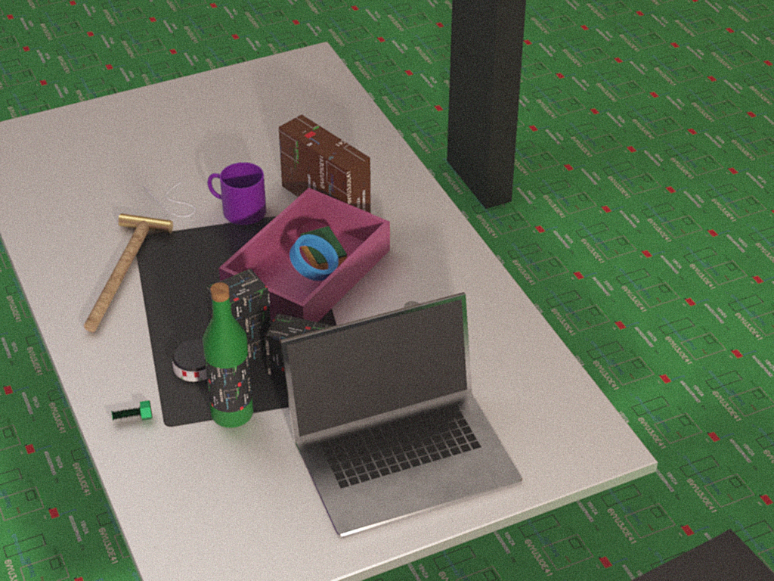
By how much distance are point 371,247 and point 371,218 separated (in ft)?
0.241

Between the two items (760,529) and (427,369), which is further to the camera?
(760,529)

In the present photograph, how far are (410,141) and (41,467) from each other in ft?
4.997

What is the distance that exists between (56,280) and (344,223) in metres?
0.590

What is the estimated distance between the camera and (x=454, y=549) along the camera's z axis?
3222 mm

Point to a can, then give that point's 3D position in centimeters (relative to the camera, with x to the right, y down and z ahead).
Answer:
[190, 361], at (-36.3, 13.0, 273.0)

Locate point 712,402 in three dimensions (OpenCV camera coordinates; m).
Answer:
(0.780, 0.269, 3.550)

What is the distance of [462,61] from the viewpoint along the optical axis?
3953 millimetres

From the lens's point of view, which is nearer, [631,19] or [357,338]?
[357,338]

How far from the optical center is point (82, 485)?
11.016ft

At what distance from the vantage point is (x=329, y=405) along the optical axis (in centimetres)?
260.6

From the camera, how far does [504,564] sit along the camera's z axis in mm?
3192

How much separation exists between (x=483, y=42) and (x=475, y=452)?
151.5 cm

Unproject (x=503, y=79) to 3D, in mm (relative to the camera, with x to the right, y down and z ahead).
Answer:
(301, -543, 3824)

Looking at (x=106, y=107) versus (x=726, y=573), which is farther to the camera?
(x=106, y=107)

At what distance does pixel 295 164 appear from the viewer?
3.094 meters

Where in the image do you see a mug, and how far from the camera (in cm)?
[241,192], 302.2 cm

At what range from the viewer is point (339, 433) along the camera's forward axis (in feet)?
8.628

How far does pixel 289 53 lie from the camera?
3.566 m
